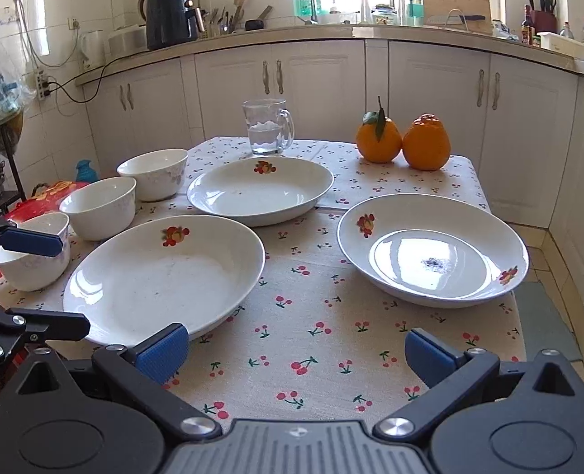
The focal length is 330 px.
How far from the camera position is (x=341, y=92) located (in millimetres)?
1204

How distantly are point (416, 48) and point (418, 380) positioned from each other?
118.2 centimetres

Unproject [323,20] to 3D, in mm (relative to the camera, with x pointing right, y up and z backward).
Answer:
(156, 1118, -1470)

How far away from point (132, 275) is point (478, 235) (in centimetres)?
34.9

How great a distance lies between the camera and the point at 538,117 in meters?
0.95

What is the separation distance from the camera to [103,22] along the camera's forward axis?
1563 mm

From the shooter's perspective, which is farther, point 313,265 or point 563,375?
point 313,265

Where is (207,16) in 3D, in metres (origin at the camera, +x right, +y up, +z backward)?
(-0.479, 1.252, -1.565)

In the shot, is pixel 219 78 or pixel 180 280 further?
pixel 219 78

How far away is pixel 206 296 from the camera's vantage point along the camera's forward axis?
27.3cm

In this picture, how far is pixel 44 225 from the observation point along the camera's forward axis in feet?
1.08

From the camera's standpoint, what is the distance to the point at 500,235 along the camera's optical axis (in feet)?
0.95

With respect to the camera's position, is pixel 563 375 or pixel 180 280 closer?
pixel 563 375

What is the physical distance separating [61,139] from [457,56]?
6.454ft

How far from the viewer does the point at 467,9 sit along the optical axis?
1151 mm

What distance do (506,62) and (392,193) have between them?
3.152 ft

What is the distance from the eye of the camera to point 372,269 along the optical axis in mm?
286

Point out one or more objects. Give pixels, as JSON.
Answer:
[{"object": "glass mug", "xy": [266, 125]}]
